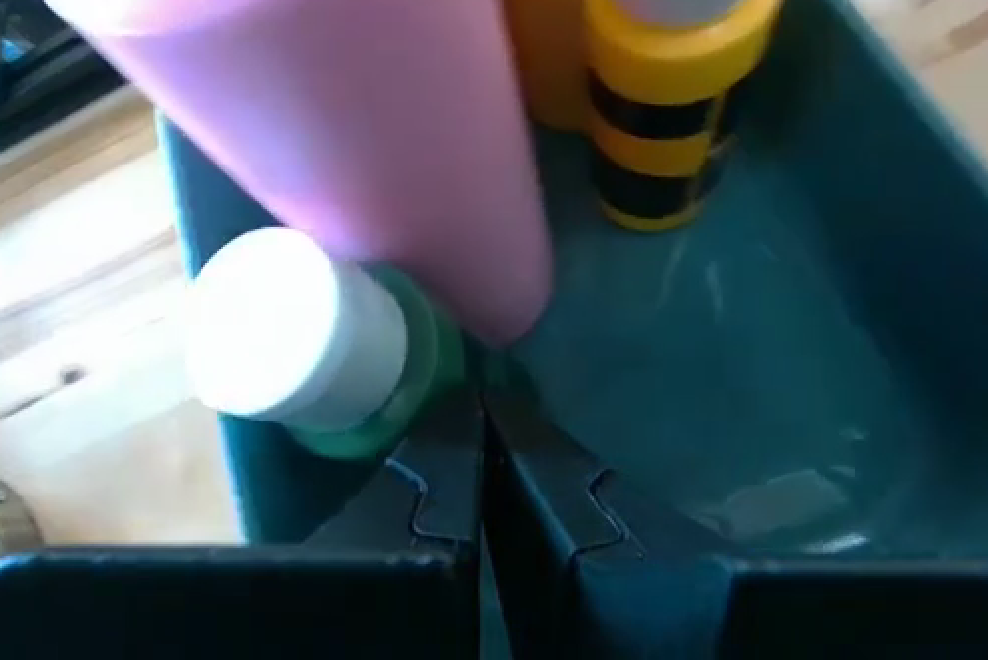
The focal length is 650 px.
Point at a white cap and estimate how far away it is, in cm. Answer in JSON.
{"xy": [299, 330], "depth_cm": 8.2}
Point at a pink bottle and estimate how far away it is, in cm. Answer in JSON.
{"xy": [313, 50], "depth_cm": 6.5}
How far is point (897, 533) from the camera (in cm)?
14.3
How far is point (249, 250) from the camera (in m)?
0.090
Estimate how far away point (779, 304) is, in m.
0.165
